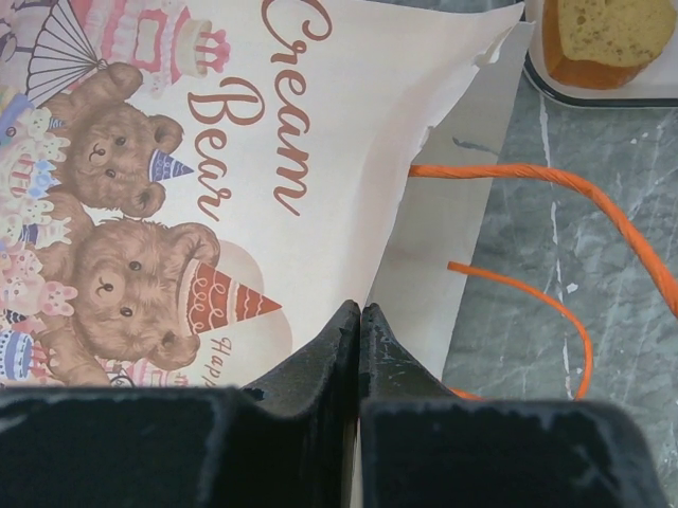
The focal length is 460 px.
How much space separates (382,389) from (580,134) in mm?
321

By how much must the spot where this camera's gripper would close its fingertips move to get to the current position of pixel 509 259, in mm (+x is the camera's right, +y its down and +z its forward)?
(116, -14, 172)

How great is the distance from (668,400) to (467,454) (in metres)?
0.38

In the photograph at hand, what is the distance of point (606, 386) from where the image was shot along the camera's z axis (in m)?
0.32

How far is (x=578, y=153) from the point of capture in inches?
12.79

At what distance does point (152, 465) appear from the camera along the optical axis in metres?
0.03

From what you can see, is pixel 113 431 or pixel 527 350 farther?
pixel 527 350

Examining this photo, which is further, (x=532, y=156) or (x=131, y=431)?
(x=532, y=156)

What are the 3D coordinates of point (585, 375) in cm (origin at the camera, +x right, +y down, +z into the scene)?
(17.9, 8.8, 31.5)

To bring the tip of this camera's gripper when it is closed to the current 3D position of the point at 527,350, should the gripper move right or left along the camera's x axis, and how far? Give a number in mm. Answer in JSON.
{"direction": "right", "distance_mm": 128}

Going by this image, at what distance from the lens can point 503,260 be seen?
0.32 m

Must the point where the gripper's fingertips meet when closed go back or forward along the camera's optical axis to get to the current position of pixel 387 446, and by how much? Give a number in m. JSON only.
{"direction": "back", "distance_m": 0.117}

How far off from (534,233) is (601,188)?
63 millimetres

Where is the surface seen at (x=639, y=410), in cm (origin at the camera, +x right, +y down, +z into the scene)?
(22.1, 11.5, 31.4)

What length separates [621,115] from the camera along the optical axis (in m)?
0.33

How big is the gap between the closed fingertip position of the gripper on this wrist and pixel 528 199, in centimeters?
22.5

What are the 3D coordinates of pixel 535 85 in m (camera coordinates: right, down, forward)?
(0.145, -0.124, 0.324)

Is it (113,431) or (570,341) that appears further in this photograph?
(570,341)

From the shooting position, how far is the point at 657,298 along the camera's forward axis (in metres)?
0.32

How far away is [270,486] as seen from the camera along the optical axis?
47 millimetres

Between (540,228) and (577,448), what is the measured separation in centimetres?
32.2

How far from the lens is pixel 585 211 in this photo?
32.2 cm

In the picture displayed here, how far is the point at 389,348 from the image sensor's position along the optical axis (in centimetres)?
10.2

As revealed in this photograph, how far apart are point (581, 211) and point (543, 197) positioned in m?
0.03

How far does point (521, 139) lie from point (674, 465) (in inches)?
10.47
